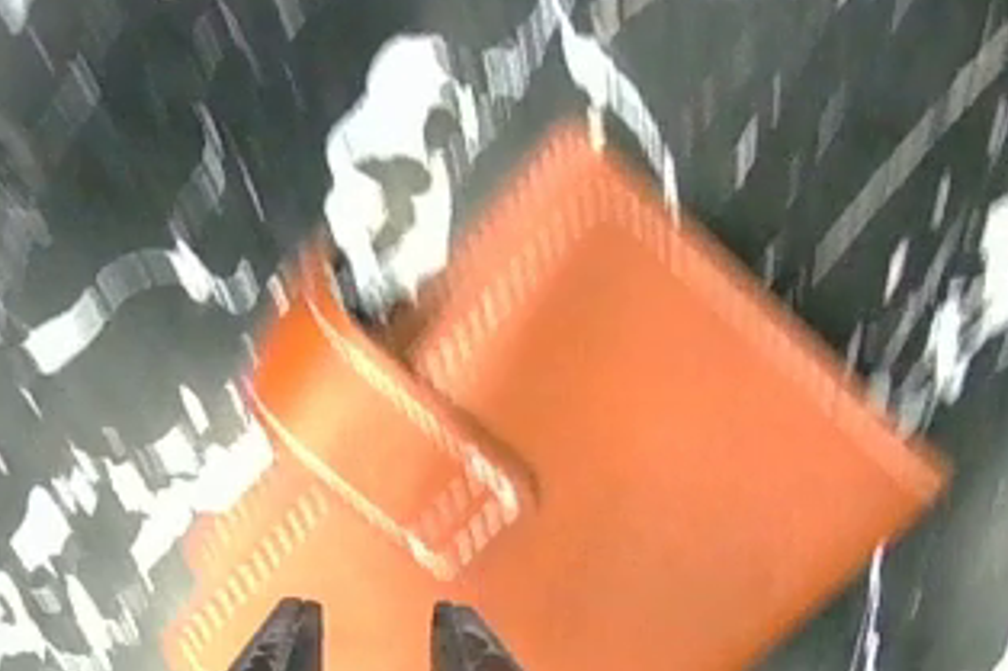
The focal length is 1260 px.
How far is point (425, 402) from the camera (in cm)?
18.9
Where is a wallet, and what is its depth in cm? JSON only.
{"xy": [598, 447], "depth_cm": 18.9}
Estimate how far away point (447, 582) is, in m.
0.197
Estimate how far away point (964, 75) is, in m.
0.193
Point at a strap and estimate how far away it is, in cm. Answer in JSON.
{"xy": [341, 409], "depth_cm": 19.1}
